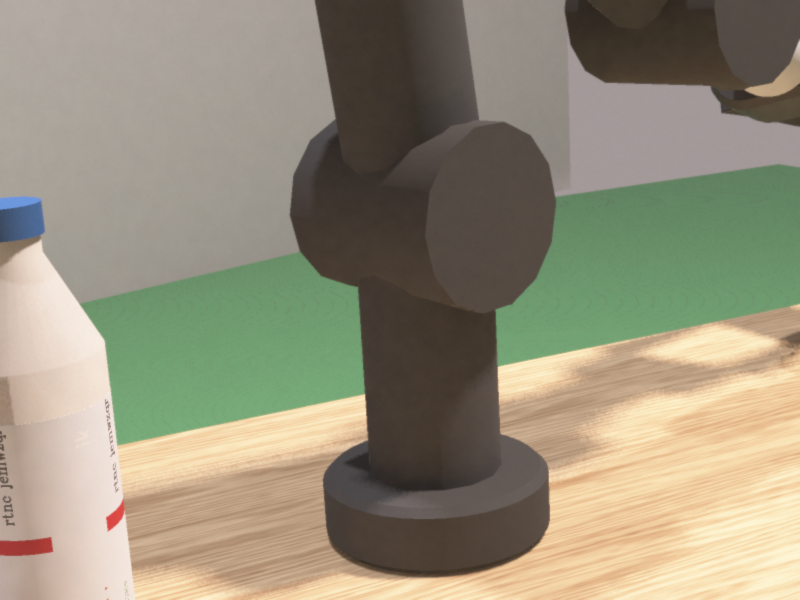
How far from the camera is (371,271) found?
613 mm

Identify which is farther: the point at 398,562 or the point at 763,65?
the point at 763,65

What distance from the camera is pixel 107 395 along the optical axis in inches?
20.80

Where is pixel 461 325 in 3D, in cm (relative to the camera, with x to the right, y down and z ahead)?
(3.0, 1.2, 61.6)

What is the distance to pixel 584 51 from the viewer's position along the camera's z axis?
2.348 ft

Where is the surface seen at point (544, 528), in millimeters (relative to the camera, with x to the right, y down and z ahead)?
(74, 117, 650)

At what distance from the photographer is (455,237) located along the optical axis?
0.581 m

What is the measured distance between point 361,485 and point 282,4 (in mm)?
4485

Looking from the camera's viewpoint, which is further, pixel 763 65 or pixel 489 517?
pixel 763 65

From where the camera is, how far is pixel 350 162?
60.7 centimetres

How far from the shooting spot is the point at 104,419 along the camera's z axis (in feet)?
1.722

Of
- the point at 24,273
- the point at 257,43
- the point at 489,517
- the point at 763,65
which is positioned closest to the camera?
the point at 24,273

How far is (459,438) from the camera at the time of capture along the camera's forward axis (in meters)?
0.629

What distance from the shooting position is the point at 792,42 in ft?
2.283

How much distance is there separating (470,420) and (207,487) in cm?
19.4

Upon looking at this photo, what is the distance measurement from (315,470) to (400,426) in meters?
0.146

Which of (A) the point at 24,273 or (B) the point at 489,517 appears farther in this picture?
(B) the point at 489,517

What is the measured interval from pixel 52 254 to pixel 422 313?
4.009 m

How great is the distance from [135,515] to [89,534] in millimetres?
192

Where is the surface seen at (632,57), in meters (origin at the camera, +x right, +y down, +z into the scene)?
(0.127, -0.133, 0.696)

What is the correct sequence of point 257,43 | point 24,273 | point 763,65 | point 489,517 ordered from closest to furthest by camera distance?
point 24,273
point 489,517
point 763,65
point 257,43

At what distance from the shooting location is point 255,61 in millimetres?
4886

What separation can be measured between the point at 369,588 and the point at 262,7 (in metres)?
4.472
